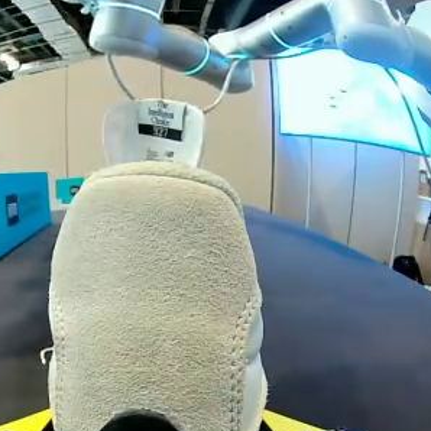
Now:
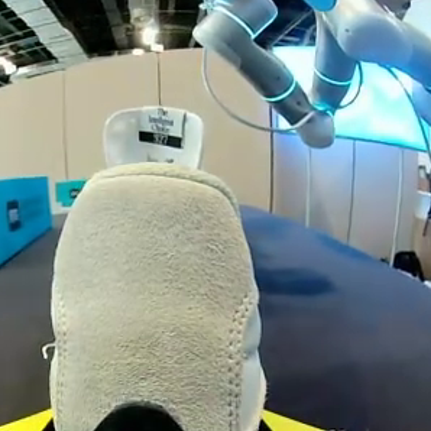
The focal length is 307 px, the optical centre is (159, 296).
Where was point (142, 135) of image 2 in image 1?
[141, 127]
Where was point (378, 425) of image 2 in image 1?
[378, 427]
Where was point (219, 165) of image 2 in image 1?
[220, 163]
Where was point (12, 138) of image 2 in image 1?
[13, 133]
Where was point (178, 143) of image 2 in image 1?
[178, 136]
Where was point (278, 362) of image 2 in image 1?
[278, 360]
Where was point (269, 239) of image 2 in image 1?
[270, 240]
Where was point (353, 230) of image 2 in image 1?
[353, 233]
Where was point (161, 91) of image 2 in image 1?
[163, 89]
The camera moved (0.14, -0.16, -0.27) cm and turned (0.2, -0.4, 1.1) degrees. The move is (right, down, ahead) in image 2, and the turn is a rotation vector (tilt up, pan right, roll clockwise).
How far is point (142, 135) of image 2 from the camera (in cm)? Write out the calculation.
In image 1: (141, 127)
Lens distortion: too large to triangulate
Depth ≈ 17.8 cm
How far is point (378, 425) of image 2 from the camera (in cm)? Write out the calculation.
In image 1: (378, 427)
Lens distortion: too large to triangulate
Depth ≈ 13.2 cm
